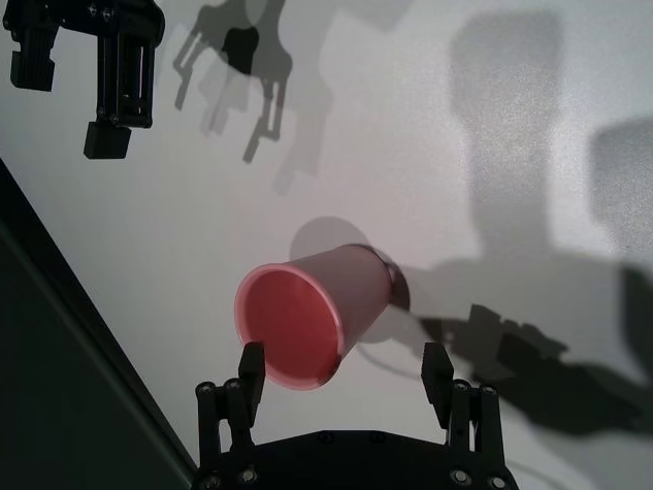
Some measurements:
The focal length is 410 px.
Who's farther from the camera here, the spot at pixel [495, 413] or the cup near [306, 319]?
the cup near [306, 319]
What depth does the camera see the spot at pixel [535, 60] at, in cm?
19.6cm
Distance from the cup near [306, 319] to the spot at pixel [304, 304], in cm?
1.0cm
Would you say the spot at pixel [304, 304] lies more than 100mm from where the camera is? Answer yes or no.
yes
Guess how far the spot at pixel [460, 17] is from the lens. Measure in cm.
20.9cm
